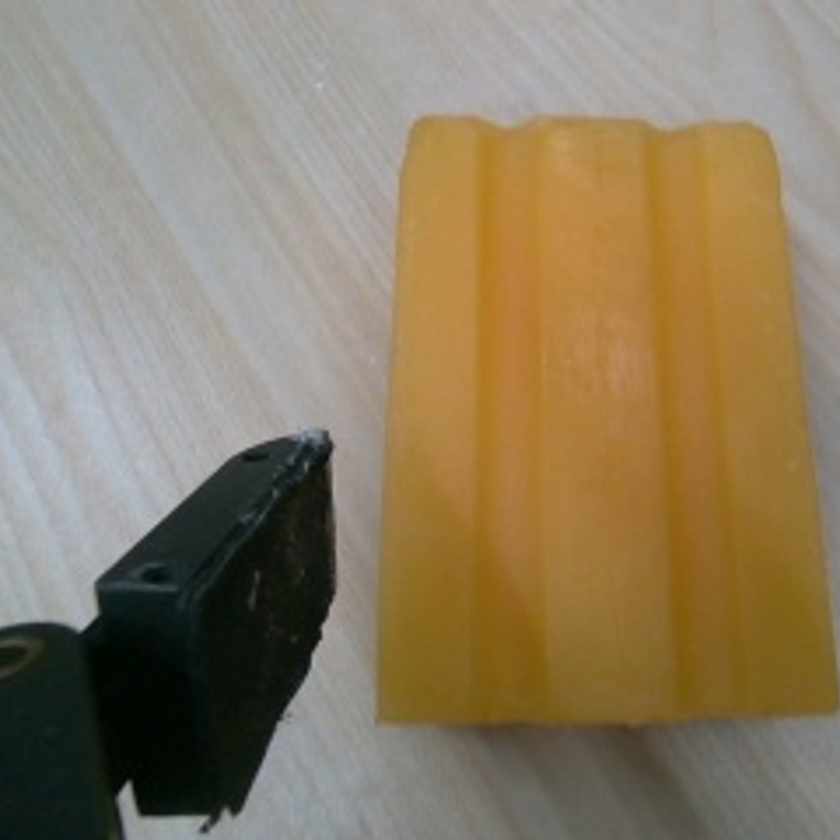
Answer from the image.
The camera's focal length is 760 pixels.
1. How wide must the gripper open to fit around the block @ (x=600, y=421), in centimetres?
7.1 centimetres
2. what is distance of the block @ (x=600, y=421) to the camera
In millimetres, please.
129 millimetres
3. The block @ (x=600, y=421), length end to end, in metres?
0.107 metres
